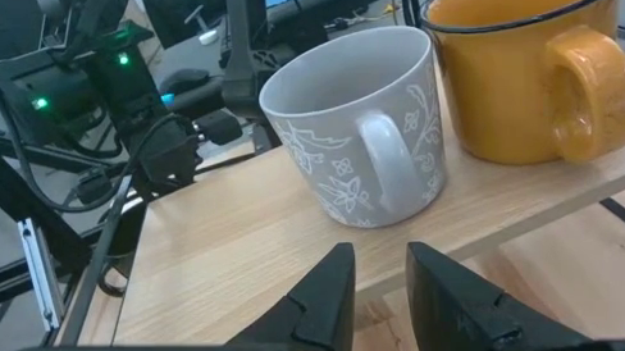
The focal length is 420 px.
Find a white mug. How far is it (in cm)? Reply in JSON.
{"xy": [379, 145], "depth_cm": 17.6}
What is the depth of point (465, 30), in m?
0.211
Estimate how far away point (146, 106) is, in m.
0.414
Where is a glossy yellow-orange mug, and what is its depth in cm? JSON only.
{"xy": [519, 21], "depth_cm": 19.5}
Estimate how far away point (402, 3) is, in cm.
92.0
